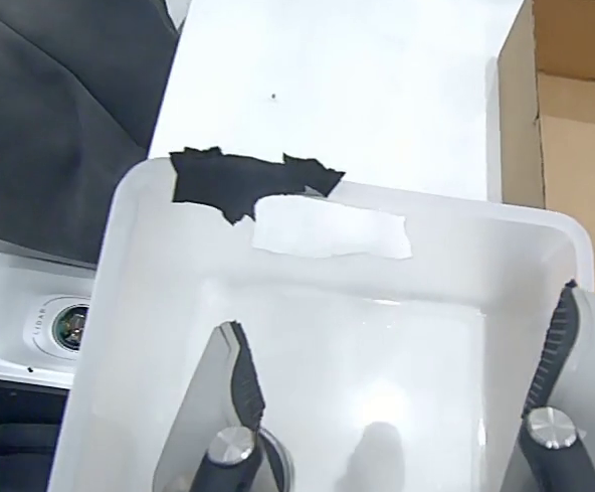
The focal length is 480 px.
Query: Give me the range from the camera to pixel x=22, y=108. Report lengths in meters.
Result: About 0.509 meters.
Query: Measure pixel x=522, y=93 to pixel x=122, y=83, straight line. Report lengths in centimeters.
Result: About 41.0 centimeters.
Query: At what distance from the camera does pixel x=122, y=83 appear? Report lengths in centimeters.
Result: About 55.4 centimeters.
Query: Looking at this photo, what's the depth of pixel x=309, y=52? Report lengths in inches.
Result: About 14.5 inches.
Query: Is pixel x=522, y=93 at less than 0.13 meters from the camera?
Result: No.
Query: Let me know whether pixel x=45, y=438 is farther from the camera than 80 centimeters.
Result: No.
